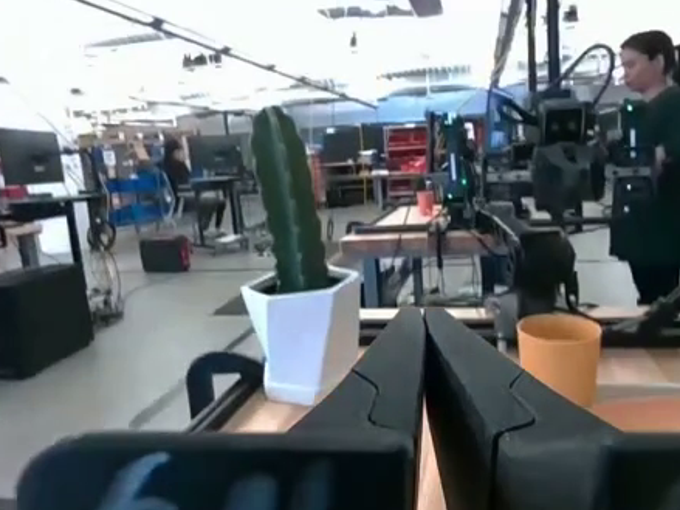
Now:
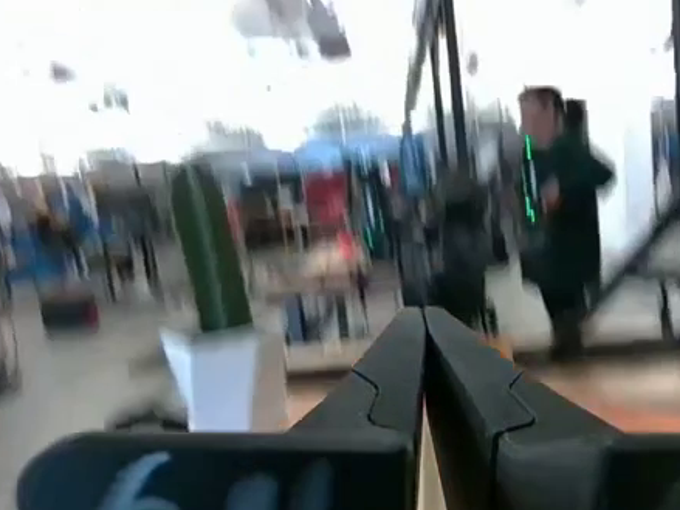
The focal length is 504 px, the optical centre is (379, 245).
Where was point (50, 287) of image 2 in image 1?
[148, 227]
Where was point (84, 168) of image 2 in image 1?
[178, 116]
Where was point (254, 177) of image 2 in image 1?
[336, 126]
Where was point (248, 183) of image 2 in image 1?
[330, 132]
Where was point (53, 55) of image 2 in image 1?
[152, 5]
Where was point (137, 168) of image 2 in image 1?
[226, 118]
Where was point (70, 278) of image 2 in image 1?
[165, 219]
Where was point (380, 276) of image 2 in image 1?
[458, 238]
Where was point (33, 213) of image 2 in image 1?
[133, 157]
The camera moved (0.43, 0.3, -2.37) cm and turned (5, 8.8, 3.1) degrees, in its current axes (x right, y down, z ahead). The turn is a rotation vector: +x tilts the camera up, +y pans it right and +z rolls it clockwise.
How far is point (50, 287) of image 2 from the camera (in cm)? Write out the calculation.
Match in image 1: (148, 227)
Lens distortion: small
With the camera's turn undone = (148, 227) rotated by (-5, -8.8, -3.1) degrees = (46, 287)
Disparity in x = 46 - 50 = -4 px, too small to triangulate
Estimated depth ≈ 462.5 cm
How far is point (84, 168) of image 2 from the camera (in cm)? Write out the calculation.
Match in image 1: (178, 116)
Lens distortion: small
With the camera's turn undone = (178, 116) rotated by (-5, -8.8, -3.1) degrees = (80, 168)
Disparity in x = 80 - 84 = -4 px, too small to triangulate
Estimated depth ≈ 445.6 cm
